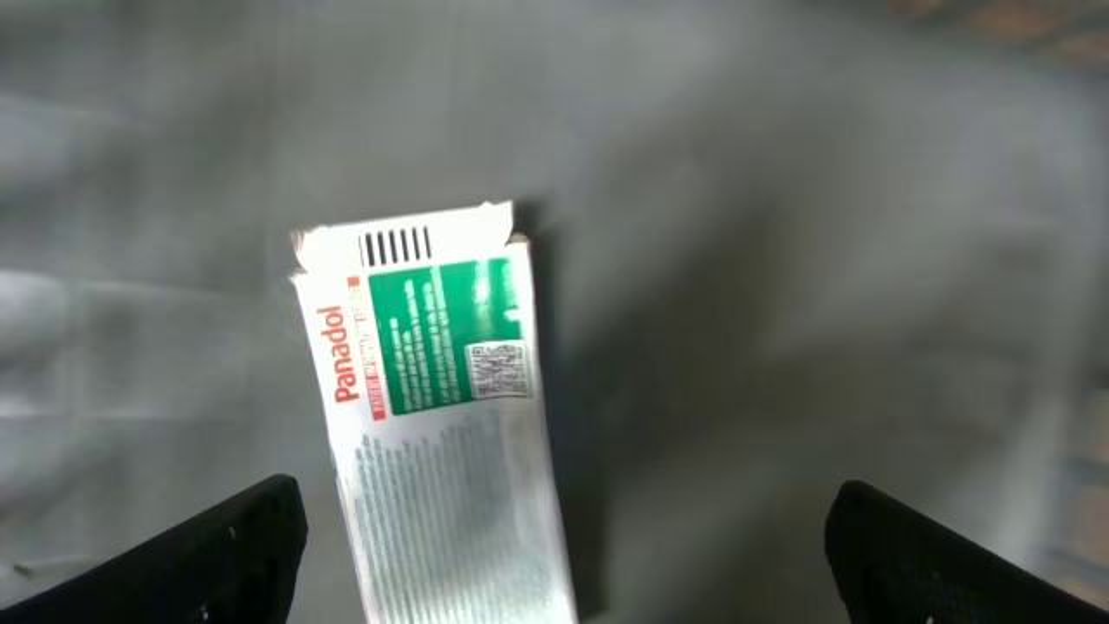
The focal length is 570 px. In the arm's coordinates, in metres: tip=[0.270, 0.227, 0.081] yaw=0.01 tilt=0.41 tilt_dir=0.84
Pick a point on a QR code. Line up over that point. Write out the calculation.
QR code: pixel (494, 357)
Spot straight below the gripper: (501, 419)
Offset right in the picture ≈ -0.002 m
Offset up in the picture ≈ 0.017 m
Picture right, in the arm's axes = (cos(yaw), sin(yaw)) = (cos(0.01), sin(0.01)) = (1.000, 0.010)
Picture up, in the arm's axes = (-sin(yaw), cos(yaw)) = (-0.010, 1.000)
Move = offset right · picture right + offset up · picture up = -0.002 · (1.000, 0.010) + 0.017 · (-0.010, 1.000) = (-0.002, 0.017) m
New position = tip + move = (0.270, 0.227) + (-0.002, 0.017) = (0.268, 0.244) m
Distance to move = √((-0.002)² + 0.017²) = 0.017 m
Lined up before moving (within 0.02 m)? 0.017 < 0.02, so yes
